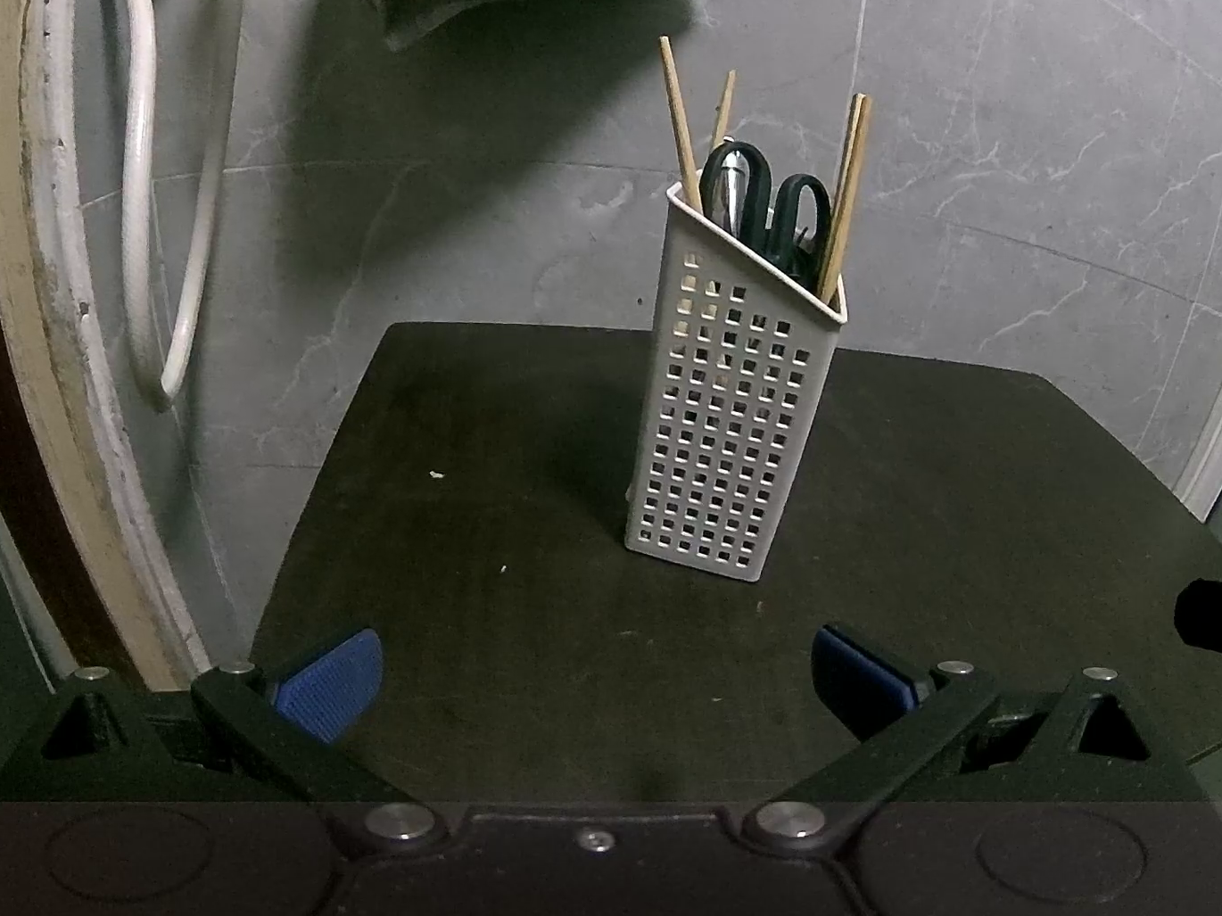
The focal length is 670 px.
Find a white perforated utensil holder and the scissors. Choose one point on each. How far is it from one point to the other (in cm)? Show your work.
White perforated utensil holder: pixel (745, 345), depth ~ 25.1 cm
Scissors: pixel (739, 209), depth ~ 27.8 cm
Offset across the image ~ 6.8 cm
Depth offset = 27.8 - 25.1 = 2.7 cm
Straight-line distance = sqrt(offset across the image**2 + depth offset**2) = sqrt(6.8**2 + 2.7**2) = 7.3 cm
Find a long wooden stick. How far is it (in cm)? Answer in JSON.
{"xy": [695, 201], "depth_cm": 25.4}
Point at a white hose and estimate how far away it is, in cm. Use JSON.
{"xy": [160, 386], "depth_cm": 36.9}
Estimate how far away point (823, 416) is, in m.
0.47
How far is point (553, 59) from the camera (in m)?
0.44
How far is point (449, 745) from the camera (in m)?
0.22
